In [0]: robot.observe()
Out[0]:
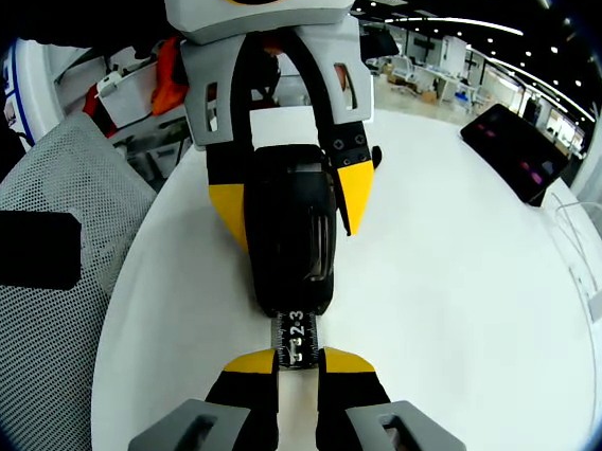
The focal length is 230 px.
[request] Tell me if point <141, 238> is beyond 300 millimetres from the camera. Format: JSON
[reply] {"value": false}
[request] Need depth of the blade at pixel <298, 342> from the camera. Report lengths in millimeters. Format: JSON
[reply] {"value_mm": 115}
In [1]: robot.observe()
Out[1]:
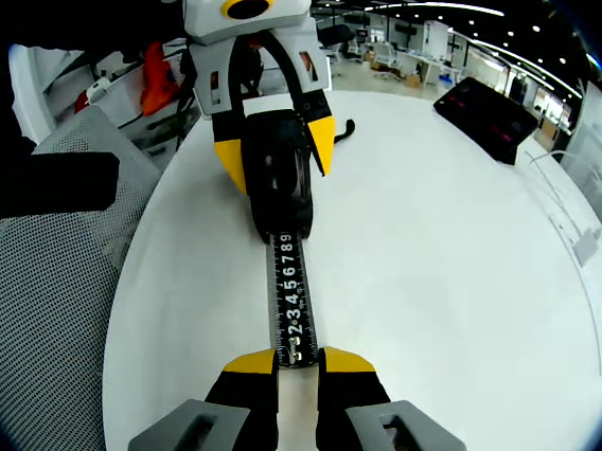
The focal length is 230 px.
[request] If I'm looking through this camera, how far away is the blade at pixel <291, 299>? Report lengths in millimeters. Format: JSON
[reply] {"value_mm": 135}
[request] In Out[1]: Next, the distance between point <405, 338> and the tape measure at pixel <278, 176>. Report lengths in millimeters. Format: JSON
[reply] {"value_mm": 139}
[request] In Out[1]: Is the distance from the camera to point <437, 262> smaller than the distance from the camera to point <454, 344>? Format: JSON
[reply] {"value": false}
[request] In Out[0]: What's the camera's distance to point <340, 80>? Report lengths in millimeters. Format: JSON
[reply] {"value_mm": 99}
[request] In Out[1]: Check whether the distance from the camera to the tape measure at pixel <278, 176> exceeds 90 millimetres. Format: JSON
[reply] {"value": true}
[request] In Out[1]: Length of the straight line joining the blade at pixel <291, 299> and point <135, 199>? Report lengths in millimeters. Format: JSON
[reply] {"value_mm": 258}
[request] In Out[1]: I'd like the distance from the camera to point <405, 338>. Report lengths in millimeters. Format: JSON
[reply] {"value_mm": 123}
